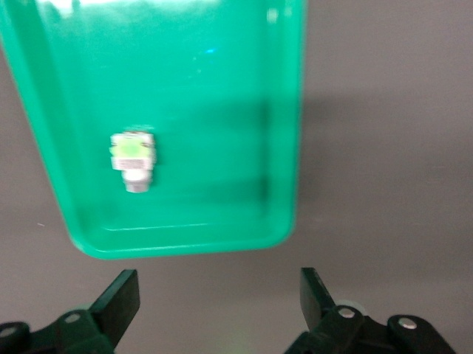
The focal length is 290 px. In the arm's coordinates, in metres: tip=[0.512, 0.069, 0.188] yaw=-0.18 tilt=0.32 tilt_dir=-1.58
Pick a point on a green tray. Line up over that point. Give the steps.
Green tray: pixel (201, 74)
Going straight down, the gripper lands at: (220, 168)
Offset right in the picture ≈ -0.015 m
Offset up in the picture ≈ 0.107 m
Picture right, in the arm's axes = (cos(yaw), sin(yaw)) = (cos(-0.18), sin(-0.18)) = (0.984, -0.179)
Picture up, in the arm's axes = (-sin(yaw), cos(yaw)) = (0.179, 0.984)
Move = offset right × picture right + offset up × picture up = -0.015 × (0.984, -0.179) + 0.107 × (0.179, 0.984) = (0.004, 0.108) m
New position = tip + move = (0.512, 0.069) + (0.004, 0.108) = (0.516, 0.177) m
Distance to move = √(0.004² + 0.108²) = 0.108 m
Lined up already (within 0.02 m)? 0.108 ≥ 0.02, so no
